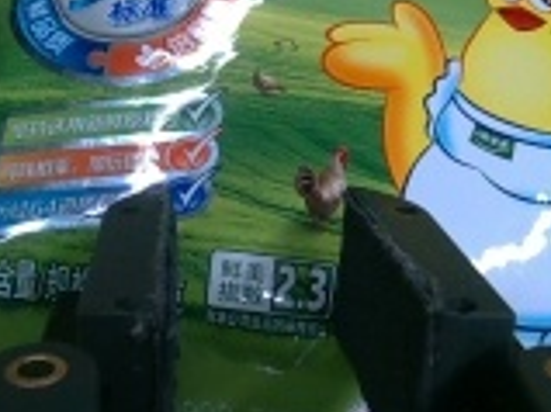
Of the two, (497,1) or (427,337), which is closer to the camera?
(427,337)

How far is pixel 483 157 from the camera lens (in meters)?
0.11

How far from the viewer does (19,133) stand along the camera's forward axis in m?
0.10

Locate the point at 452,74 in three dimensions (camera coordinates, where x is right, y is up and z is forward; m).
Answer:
(0.027, 0.020, 0.120)

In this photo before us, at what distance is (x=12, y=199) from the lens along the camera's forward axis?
9.9 cm

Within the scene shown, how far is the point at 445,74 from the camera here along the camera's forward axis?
12.0 cm

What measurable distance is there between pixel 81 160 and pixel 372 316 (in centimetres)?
4.5

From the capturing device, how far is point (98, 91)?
0.11 m

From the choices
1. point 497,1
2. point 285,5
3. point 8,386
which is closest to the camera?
point 8,386

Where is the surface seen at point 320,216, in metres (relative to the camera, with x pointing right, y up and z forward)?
(0.006, -0.001, 0.103)

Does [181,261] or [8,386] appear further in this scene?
[181,261]

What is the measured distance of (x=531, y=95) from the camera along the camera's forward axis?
0.424 feet

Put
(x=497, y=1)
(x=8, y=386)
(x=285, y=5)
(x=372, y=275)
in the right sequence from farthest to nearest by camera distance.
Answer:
1. (x=497, y=1)
2. (x=285, y=5)
3. (x=372, y=275)
4. (x=8, y=386)

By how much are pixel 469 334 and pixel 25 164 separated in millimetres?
62

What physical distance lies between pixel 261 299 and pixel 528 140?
0.05 metres

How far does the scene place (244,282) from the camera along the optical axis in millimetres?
101

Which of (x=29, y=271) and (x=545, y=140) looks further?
(x=545, y=140)

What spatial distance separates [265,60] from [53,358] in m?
0.06

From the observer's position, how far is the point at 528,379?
2.68 inches

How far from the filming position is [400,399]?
7.8 cm

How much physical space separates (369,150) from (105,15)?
0.151ft

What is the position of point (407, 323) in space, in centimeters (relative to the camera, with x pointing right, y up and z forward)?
(1.3, -1.2, 7.7)
